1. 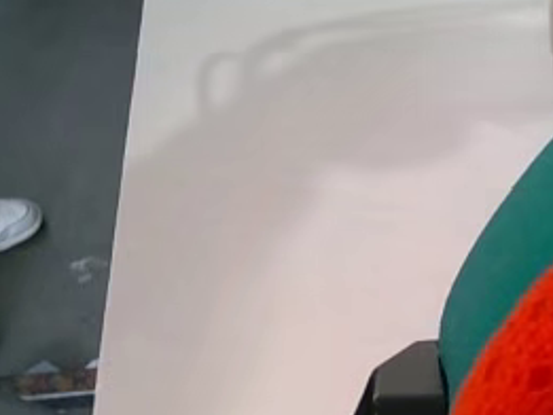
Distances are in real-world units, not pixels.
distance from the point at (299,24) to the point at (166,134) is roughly 9 cm
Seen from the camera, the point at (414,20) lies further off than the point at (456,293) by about 31 cm.
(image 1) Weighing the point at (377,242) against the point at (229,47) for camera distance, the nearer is the point at (377,242).
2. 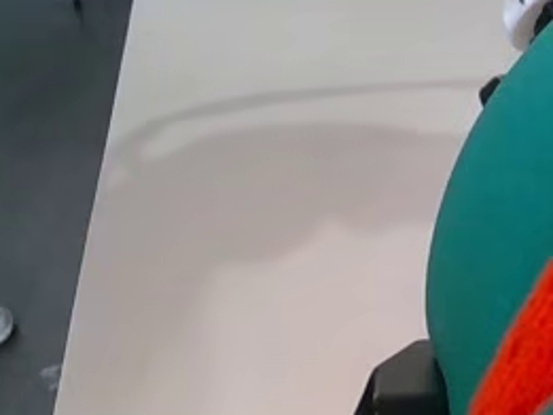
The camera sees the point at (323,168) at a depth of 37 cm.
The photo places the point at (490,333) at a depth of 6 cm.
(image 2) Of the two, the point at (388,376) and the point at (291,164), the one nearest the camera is the point at (388,376).
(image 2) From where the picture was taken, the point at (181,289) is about 33 cm away.
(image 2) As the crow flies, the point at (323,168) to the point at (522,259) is 31 cm.
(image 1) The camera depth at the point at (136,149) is 35 cm.
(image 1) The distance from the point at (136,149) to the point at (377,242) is 11 cm.
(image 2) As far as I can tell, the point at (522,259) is 6 cm from the camera.
